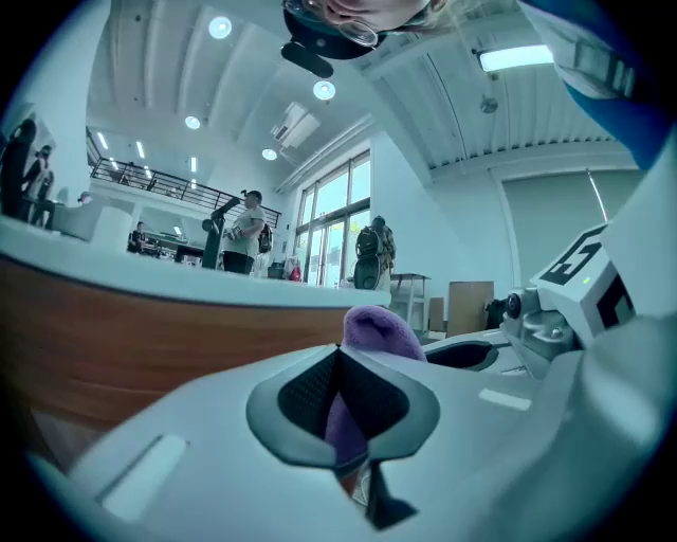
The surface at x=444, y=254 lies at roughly 224 cm from the camera.
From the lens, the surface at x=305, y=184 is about 600 cm away.
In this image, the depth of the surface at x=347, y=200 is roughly 442 cm.
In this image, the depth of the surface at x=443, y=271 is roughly 222 cm.
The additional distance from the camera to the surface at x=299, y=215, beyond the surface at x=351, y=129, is 240 cm.
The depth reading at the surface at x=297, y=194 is 614 cm.
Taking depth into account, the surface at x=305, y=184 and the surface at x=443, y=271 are 586 cm apart.
